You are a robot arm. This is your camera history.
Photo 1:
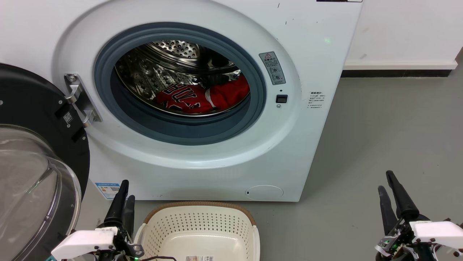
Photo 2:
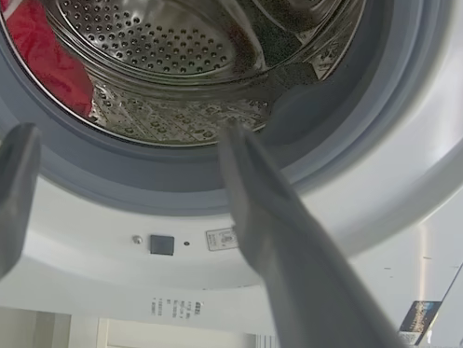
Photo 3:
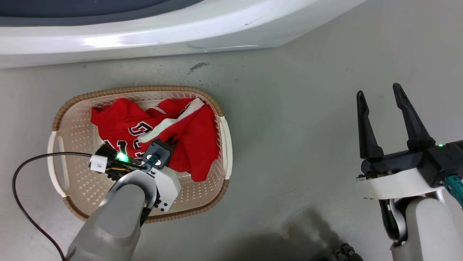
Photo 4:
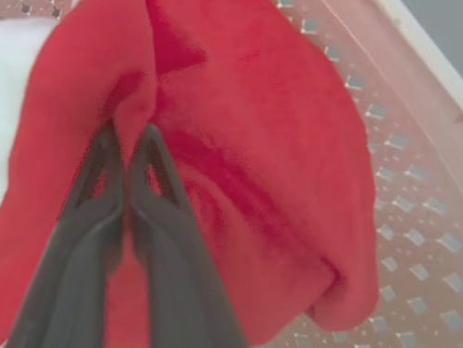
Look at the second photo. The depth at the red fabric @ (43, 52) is 0.476 meters.
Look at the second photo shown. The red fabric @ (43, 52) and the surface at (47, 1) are 0.233 meters apart.
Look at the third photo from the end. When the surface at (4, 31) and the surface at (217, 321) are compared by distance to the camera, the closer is the surface at (4, 31).
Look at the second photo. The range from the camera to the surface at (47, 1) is 0.653 meters.
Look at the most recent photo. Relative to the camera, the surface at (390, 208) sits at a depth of 0.219 meters.
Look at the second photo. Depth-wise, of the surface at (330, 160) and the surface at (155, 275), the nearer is the surface at (330, 160).
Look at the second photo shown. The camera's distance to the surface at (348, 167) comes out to 0.387 meters.
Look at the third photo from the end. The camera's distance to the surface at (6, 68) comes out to 0.358 meters.
